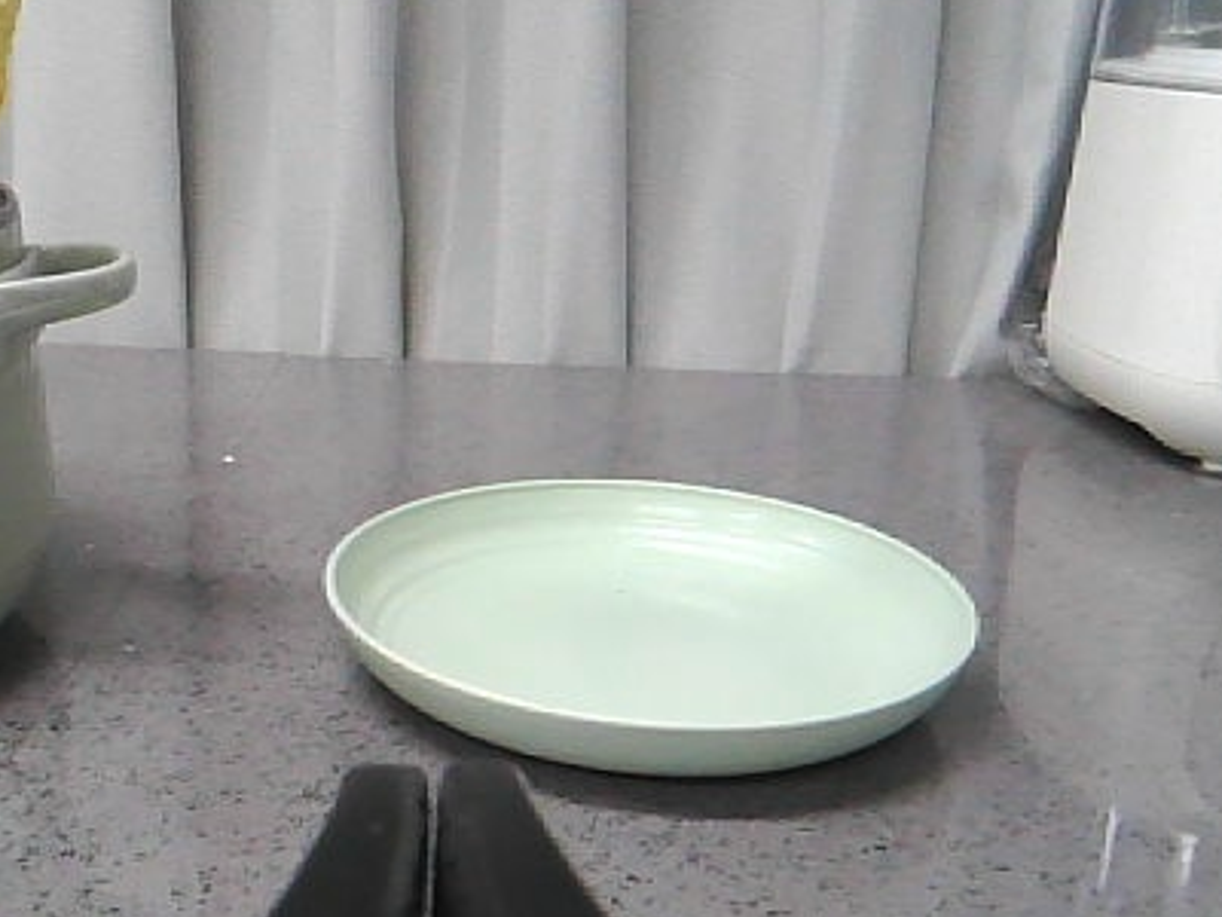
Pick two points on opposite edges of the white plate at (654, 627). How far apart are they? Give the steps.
Physical size ≈ 18.4 cm
Edges: (329, 595), (967, 659)
Apparent size = √((967 − 329)² + (659 − 595)²) = 641 px
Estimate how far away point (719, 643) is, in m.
0.48
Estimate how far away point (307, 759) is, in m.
0.41
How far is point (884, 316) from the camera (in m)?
0.84
